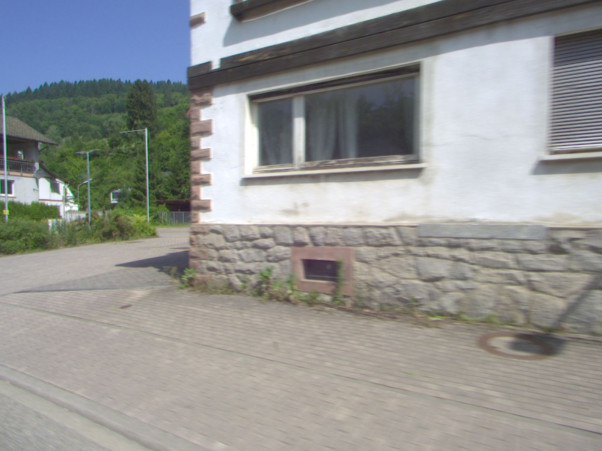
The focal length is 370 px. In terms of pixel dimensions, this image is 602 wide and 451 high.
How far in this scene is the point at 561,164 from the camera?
4220 millimetres

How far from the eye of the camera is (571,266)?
410 centimetres

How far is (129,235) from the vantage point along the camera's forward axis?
23.0 m

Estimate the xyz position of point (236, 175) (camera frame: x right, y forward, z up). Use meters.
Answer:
(-1.13, 6.63, 0.85)

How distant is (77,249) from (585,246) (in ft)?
59.2

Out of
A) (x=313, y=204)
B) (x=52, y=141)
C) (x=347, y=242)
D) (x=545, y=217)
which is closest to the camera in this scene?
(x=545, y=217)

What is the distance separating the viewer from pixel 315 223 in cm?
587

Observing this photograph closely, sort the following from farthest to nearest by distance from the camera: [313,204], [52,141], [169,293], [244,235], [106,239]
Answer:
[52,141], [106,239], [169,293], [244,235], [313,204]

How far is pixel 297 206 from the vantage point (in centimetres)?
601

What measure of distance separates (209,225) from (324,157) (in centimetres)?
242

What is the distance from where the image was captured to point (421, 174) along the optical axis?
5.00 metres

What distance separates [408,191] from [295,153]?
2022 millimetres

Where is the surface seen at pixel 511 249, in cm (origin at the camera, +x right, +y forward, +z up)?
(256, 440, -28)

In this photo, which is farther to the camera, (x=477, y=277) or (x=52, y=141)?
(x=52, y=141)

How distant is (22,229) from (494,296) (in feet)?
65.2

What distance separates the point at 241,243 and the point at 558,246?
4626mm

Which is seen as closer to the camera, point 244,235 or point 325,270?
point 325,270

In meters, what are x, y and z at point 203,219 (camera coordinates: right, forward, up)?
(-1.81, 7.01, 0.11)

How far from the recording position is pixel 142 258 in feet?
40.9

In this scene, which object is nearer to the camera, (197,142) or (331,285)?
(331,285)

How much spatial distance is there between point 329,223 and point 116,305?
12.8 feet

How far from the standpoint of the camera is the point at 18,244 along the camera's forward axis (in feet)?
57.0

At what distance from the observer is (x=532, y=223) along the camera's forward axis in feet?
14.3
